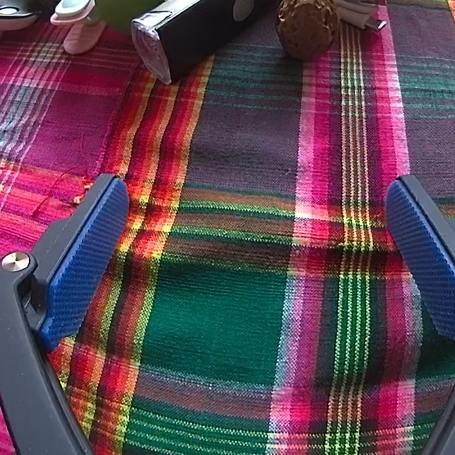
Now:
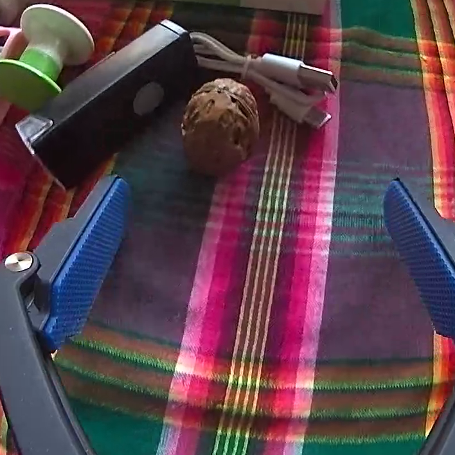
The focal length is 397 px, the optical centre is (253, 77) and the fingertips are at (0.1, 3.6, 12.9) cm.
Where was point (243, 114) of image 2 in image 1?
[330, 2]
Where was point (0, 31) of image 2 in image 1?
out of view
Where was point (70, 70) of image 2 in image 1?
out of view
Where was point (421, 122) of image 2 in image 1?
[453, 31]
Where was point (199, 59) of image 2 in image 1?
out of view
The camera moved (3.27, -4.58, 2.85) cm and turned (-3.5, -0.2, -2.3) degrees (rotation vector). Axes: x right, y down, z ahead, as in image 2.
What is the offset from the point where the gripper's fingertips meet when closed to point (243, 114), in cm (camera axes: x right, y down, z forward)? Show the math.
In image 1: (330, 2)
Lens distortion: small
With the camera's turn undone = (330, 2) rotated by (3.5, 0.2, 2.3) degrees = (336, -20)
Parallax in y = -20 − 114 = -134 px
Pixels from centre = -20 − 77 = -97 px
Depth = (focal length × move down − pixels from centre × move ahead) / parallax = (397 × (-4.58) − (-97) × 2.85) / (-134) = (-1818.26 − (-276.45)) / (-134) = -1541.81 / (-134) = 11.5 cm
Right of the camera = (x − centre x) × depth / focal length = (243 − 253) × 11.5 / 397 = -0.3 cm
Down from the camera = (y − centre y) × depth / focal length = (114 − 77) × 11.5 / 397 = 1.1 cm
Offset = (right, down, depth) − fingertips = (-0.3, 1.1, 11.5) − (0.1, 3.6, 12.9) = (-0.4, -2.5, -1.4) cm
Between the fingers? no
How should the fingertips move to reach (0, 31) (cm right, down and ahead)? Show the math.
In image 1: out of view, so can't triangulate
Depth ≈ 14.2 cm
Right of the camera ≈ -10.7 cm
Down from the camera ≈ -1.9 cm
Offset = (right, down, depth) − fingertips = (-10.7, -1.9, 14.2) − (0.1, 3.6, 12.9) = (-10.8, -5.5, 1.3) cm
Between the fingers? no
